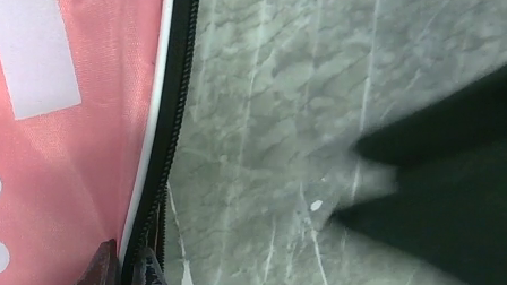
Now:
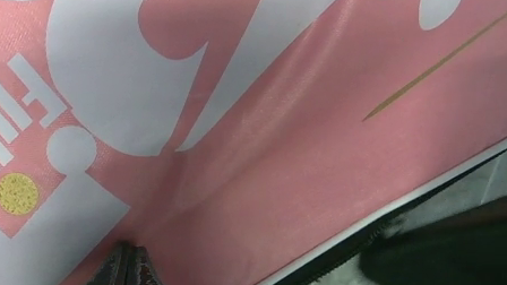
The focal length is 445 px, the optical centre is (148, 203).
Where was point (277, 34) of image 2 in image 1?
out of view
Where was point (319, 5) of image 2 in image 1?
out of view
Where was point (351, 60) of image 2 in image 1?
out of view
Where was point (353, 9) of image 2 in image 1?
out of view
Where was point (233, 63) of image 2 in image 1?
out of view
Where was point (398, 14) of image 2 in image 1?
out of view
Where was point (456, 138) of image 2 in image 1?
out of view
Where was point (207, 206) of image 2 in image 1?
out of view
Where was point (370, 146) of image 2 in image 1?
out of view
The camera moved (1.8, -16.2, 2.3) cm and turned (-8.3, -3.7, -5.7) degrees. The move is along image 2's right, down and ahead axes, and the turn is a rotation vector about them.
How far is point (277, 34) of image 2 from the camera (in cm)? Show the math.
Match in image 1: out of view, so can't triangulate
Estimated depth ≈ 13.9 cm
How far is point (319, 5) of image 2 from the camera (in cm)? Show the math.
Match in image 1: out of view, so can't triangulate
Estimated depth ≈ 13.7 cm
